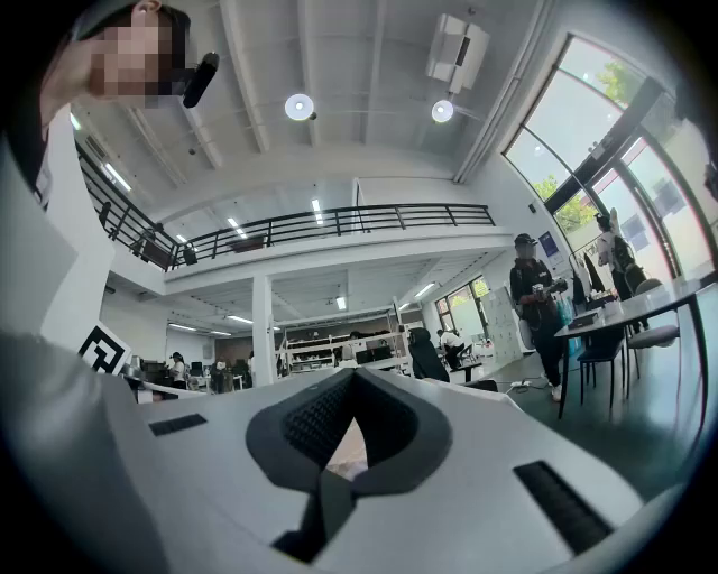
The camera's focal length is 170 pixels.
lens-to-spot at pixel (x=312, y=149) distance:
12.3 ft
the spot at pixel (x=254, y=327) z-depth:
7.2 ft
3D dist the spot at pixel (x=252, y=227) to the spot at pixel (x=254, y=327):
7.1 ft
measured depth of the spot at pixel (x=310, y=225):
10.5 ft
